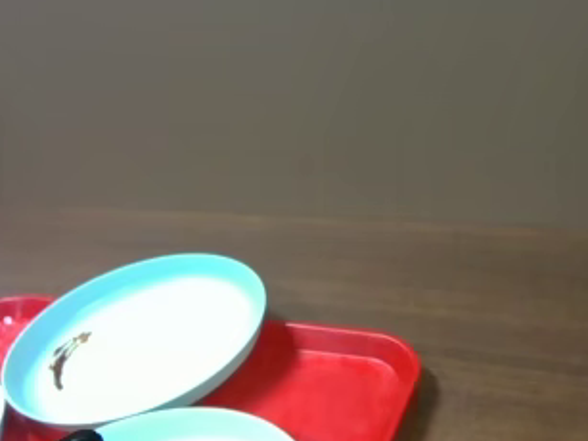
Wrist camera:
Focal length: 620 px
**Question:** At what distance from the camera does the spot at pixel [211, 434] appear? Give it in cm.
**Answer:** approximately 37 centimeters

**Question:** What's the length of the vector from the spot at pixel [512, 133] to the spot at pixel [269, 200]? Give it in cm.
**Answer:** approximately 29 centimeters

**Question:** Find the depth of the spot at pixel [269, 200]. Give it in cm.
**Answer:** approximately 72 centimeters

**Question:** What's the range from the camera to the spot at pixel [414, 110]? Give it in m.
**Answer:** approximately 0.60 meters

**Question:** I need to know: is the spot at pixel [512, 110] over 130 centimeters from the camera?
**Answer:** no

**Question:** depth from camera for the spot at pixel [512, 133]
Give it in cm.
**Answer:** approximately 57 centimeters

